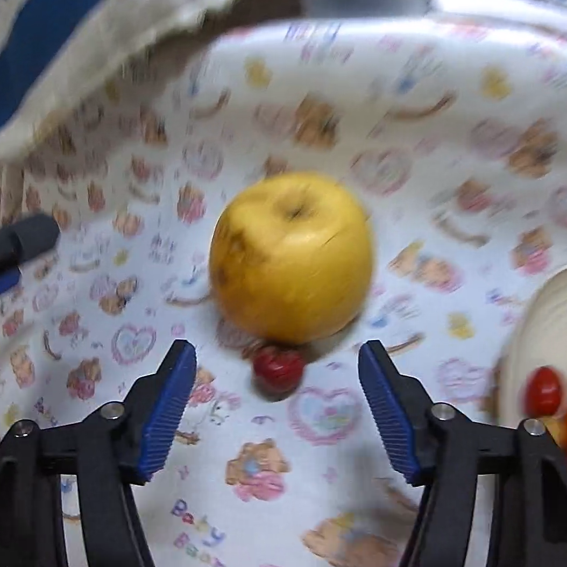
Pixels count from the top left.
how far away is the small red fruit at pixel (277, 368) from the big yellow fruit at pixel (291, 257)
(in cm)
Somewhere around 5.5 cm.

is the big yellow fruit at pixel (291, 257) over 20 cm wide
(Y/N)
N

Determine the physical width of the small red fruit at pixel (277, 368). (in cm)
Roughly 2.5 cm.

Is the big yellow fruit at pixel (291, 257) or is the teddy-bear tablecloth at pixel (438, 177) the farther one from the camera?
The teddy-bear tablecloth, by depth.

